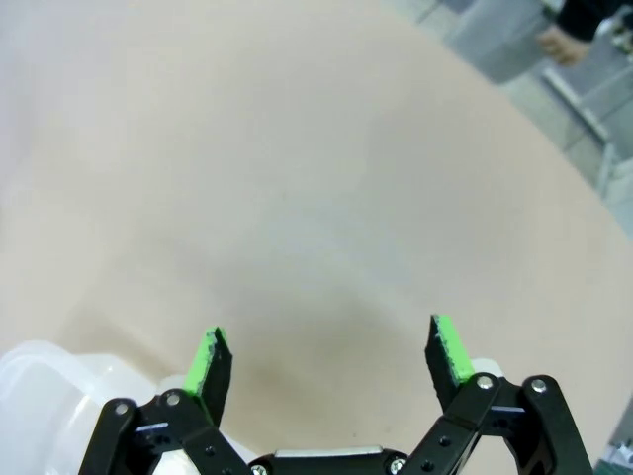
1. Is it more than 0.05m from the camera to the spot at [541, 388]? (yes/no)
yes
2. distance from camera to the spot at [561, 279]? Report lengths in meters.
0.287m
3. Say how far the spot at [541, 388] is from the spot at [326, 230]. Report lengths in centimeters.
19.2cm
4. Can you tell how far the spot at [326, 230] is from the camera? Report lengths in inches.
10.2in
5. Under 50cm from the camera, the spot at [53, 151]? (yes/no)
yes
